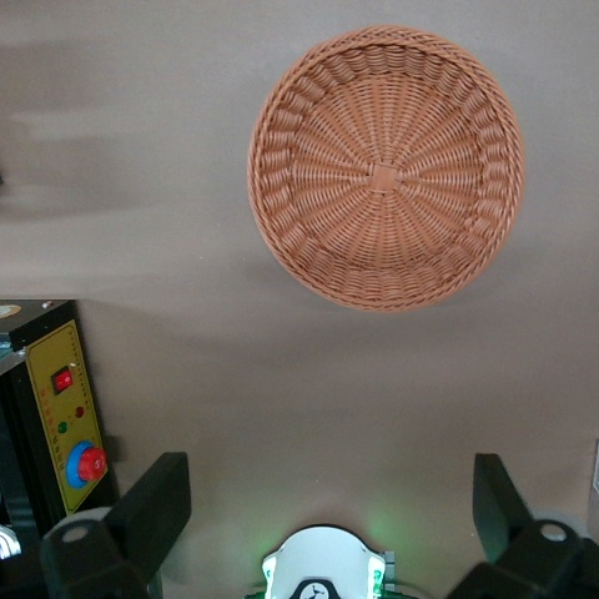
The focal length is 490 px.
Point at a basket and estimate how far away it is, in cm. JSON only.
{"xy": [386, 152], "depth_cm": 54.7}
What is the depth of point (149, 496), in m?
0.12
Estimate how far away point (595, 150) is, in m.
0.55
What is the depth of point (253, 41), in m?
0.52
